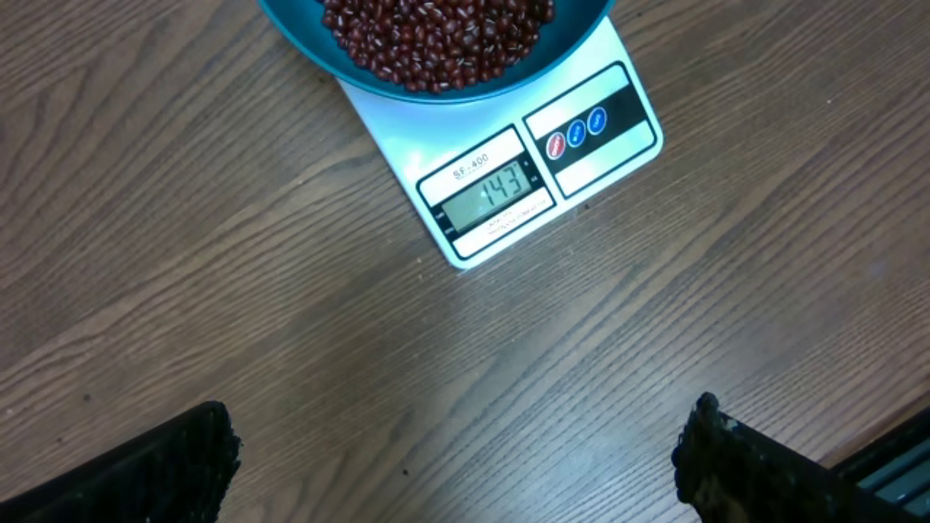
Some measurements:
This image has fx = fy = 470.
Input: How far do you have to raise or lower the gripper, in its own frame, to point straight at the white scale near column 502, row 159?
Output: up 0.4 cm
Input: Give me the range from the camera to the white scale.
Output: about 27.9 cm
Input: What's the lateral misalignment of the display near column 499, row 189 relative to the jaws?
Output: right 2.0 cm
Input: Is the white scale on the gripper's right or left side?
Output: right
